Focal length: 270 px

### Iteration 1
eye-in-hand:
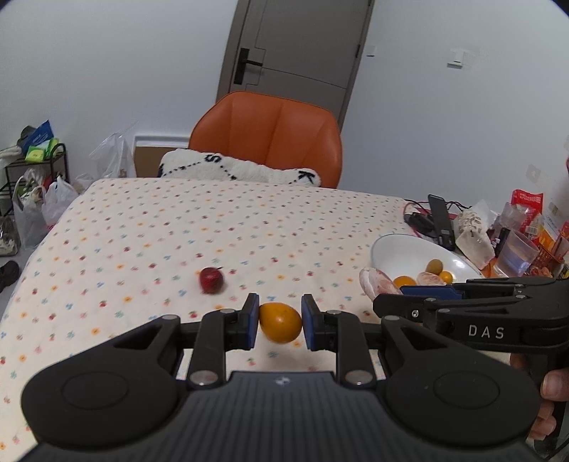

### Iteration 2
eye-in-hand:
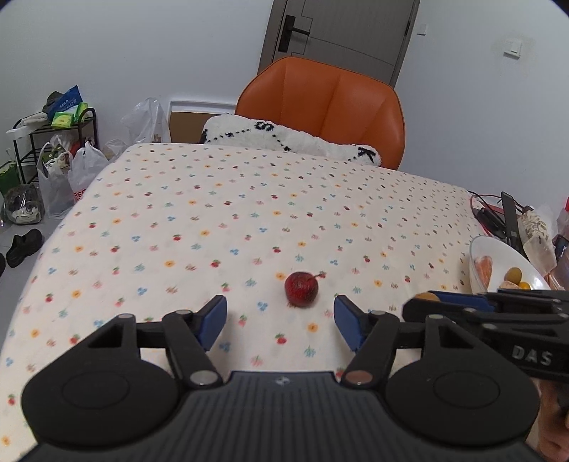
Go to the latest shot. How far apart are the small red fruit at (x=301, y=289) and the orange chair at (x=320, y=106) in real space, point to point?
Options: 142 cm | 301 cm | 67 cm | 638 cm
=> 67 cm
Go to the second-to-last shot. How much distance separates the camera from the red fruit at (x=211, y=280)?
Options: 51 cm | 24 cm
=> 24 cm
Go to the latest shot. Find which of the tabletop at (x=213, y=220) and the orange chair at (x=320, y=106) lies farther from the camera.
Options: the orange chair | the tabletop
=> the orange chair
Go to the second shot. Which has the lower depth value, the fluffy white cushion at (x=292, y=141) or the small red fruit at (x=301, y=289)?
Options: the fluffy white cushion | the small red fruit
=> the small red fruit
